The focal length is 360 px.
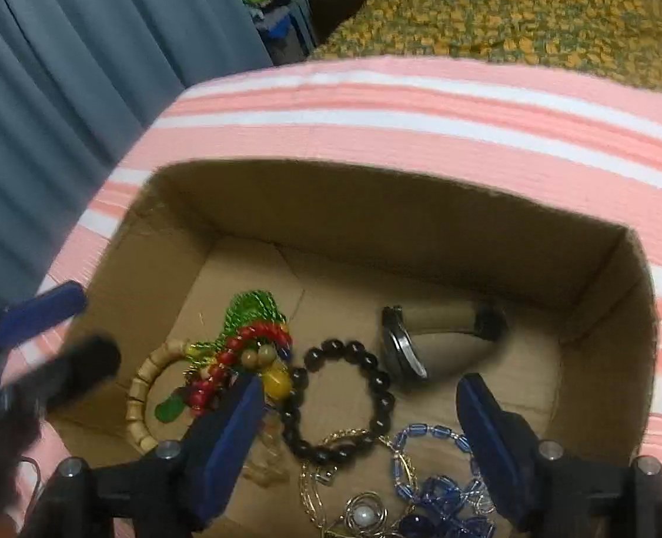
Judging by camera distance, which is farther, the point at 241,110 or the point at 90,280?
the point at 241,110

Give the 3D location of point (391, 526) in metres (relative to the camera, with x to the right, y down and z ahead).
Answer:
(0.029, 0.134, 0.152)

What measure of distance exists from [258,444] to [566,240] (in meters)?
0.203

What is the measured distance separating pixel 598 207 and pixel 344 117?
10.12 inches

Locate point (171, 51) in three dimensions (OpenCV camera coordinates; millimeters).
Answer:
(-719, -956, 1270)

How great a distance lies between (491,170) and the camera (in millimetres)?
263

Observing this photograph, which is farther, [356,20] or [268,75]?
[356,20]

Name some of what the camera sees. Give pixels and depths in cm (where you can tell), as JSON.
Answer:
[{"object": "green chain", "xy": [253, 306]}, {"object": "red bead bracelet", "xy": [242, 338]}, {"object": "open cardboard box", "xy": [424, 215], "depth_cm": 16.8}, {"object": "black bead bracelet", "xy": [341, 397]}, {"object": "watch", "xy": [407, 347]}, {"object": "orange patterned cover", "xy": [541, 3], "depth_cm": 99.7}]

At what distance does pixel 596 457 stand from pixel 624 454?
0.91 inches

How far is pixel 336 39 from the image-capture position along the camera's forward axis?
1.096 meters

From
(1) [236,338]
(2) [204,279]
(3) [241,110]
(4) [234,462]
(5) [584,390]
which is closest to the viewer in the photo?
(4) [234,462]

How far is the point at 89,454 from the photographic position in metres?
0.161

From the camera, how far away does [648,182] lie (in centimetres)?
21.2

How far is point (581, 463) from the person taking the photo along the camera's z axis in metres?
0.062

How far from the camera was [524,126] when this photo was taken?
0.279 m

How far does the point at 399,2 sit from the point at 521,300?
1589 mm

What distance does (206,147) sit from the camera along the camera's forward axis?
40.7 cm

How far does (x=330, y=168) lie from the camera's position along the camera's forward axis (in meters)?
0.168
